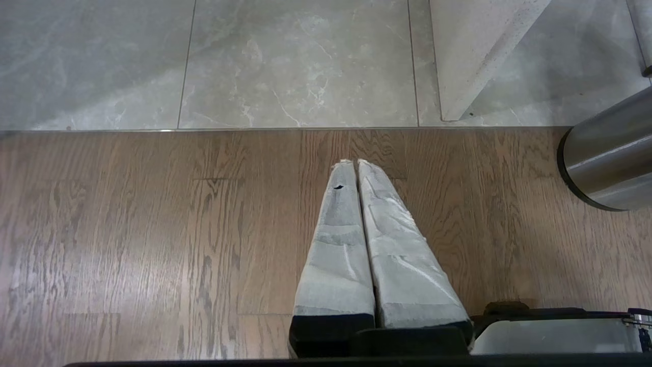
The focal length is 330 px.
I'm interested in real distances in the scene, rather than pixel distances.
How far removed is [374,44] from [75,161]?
2.743 ft

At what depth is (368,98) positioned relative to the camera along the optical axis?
866mm

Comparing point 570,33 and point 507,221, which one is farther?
point 570,33

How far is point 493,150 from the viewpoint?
82.1cm

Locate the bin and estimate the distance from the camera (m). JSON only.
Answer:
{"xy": [606, 158], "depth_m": 0.696}

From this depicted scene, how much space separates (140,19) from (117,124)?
1.096ft

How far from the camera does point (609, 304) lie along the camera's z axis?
723 millimetres

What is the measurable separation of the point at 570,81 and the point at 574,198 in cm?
32.1

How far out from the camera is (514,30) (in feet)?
1.723

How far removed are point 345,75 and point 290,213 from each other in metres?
0.398

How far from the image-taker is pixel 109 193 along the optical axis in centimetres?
80.5

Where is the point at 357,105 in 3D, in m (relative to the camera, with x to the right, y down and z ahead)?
(0.082, -0.220, 0.861)

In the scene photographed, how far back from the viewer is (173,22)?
36.97 inches

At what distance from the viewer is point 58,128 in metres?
0.853

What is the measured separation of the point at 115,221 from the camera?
0.787 m

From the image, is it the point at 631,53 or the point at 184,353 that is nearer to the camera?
the point at 184,353

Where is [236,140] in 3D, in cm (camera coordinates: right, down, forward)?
(-22.5, -12.7, 83.8)

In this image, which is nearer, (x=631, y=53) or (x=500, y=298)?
(x=500, y=298)
